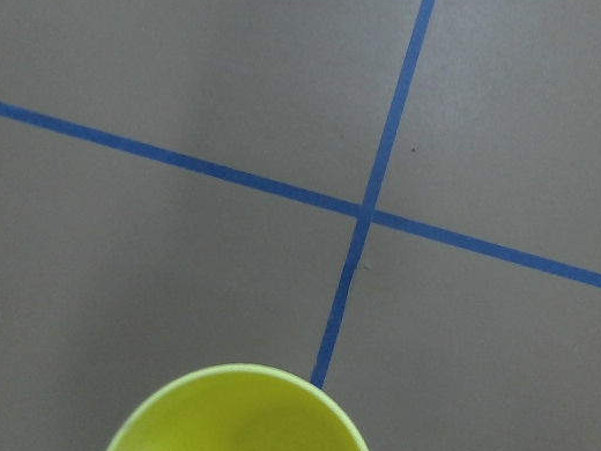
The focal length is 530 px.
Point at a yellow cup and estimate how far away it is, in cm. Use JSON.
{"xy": [232, 422], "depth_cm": 21.5}
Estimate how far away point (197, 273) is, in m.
0.382
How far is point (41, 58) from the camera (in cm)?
39.7
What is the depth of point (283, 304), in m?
0.383
